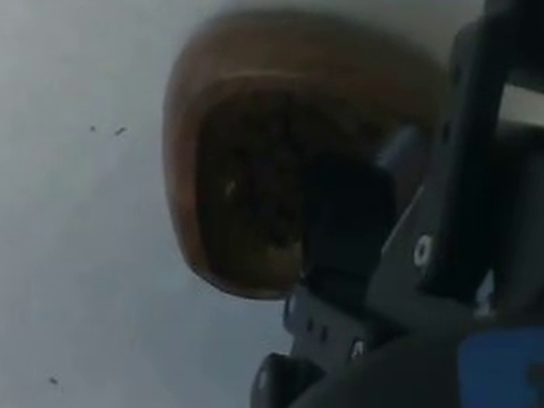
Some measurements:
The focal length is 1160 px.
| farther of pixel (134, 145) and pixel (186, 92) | Pixel (134, 145). |
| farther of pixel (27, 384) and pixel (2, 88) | Pixel (27, 384). |
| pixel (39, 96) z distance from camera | 30.0cm. |
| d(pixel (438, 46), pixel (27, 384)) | 19.4cm. |
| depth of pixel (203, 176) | 29.2cm. |
